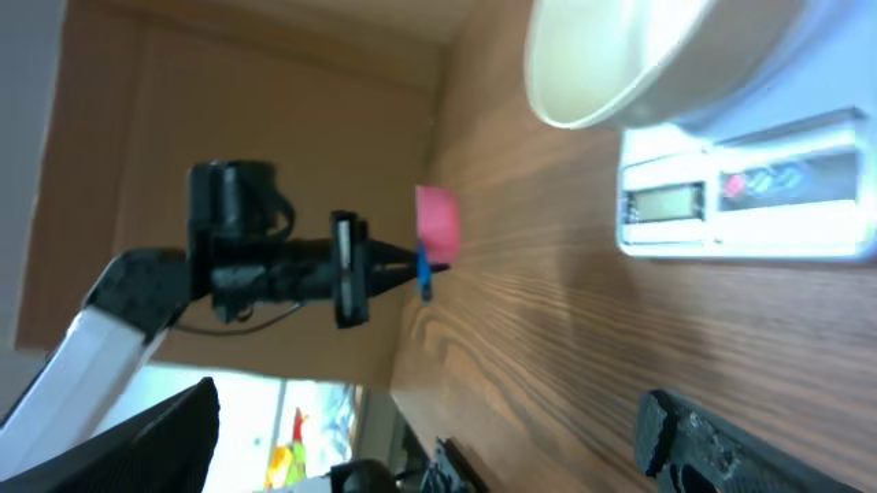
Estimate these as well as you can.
Prompt: If one sentence says the white bowl at <635, 60> is not left of centre and another says the white bowl at <635, 60> is not right of centre, which sentence is correct, the first or the second?
Response: the first

Prompt: If arms enter from the left and right edges of the photo and the nearer arm always does the grasp, should the right arm take the scale at <747, 178>?
Response: yes

